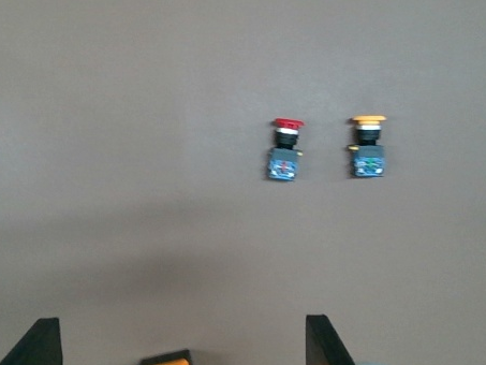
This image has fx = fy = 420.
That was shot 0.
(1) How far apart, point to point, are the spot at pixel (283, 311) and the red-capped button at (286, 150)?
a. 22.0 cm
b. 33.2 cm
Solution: a. 22.0 cm
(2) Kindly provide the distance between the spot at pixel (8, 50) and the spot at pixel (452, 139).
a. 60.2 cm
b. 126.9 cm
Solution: a. 60.2 cm
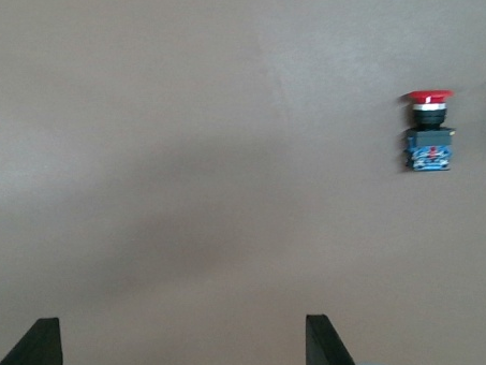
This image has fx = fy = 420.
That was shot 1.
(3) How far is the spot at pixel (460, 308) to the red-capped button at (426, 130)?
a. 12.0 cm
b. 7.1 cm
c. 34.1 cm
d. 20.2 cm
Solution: d. 20.2 cm
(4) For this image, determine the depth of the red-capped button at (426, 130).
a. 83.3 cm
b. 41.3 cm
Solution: b. 41.3 cm
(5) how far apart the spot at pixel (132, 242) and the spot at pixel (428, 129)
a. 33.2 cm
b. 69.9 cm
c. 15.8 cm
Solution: a. 33.2 cm
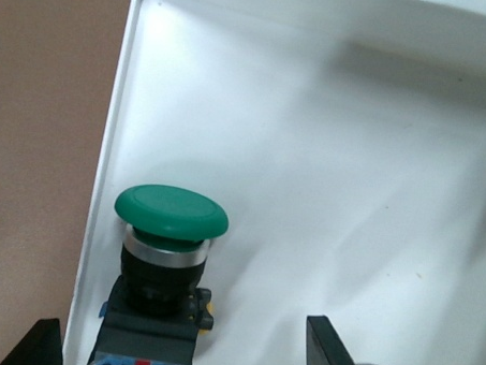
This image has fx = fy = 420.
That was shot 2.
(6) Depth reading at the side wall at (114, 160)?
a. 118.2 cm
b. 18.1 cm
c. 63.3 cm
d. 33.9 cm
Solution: b. 18.1 cm
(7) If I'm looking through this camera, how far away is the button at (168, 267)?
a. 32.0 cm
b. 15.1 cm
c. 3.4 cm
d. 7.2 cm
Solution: b. 15.1 cm
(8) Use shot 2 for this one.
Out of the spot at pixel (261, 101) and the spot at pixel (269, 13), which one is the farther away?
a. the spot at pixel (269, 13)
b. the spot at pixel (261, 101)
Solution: b. the spot at pixel (261, 101)
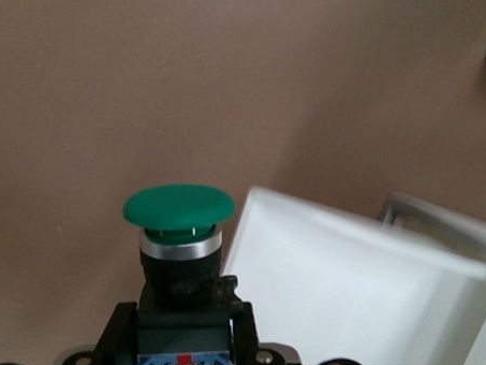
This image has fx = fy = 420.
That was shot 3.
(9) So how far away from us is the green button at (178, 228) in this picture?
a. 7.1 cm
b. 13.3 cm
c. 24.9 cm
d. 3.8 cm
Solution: b. 13.3 cm
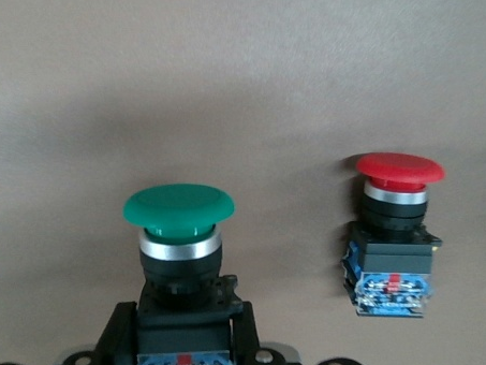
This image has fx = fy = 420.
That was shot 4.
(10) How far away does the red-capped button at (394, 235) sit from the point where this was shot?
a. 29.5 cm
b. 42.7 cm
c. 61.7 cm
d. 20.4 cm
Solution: d. 20.4 cm
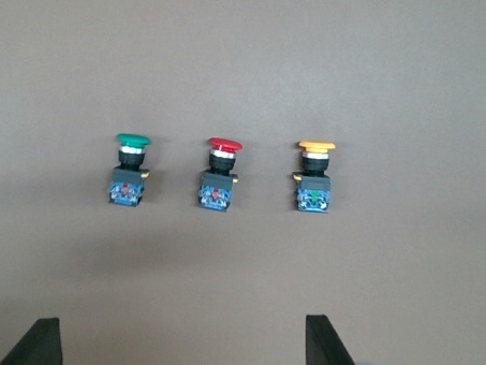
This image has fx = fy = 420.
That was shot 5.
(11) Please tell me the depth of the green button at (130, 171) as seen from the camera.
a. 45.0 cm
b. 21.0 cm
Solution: a. 45.0 cm
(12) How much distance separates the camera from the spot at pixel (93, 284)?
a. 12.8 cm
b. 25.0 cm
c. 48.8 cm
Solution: c. 48.8 cm
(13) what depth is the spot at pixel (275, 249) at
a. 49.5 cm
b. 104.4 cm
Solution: a. 49.5 cm
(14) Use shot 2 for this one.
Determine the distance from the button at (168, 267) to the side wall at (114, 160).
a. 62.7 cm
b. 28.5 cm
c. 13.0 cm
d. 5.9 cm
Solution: d. 5.9 cm
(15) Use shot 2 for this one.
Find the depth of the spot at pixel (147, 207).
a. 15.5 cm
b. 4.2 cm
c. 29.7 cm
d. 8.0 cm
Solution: a. 15.5 cm
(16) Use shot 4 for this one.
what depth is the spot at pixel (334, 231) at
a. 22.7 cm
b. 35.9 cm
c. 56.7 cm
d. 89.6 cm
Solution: a. 22.7 cm
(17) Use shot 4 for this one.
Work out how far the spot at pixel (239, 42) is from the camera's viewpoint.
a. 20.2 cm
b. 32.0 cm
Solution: a. 20.2 cm
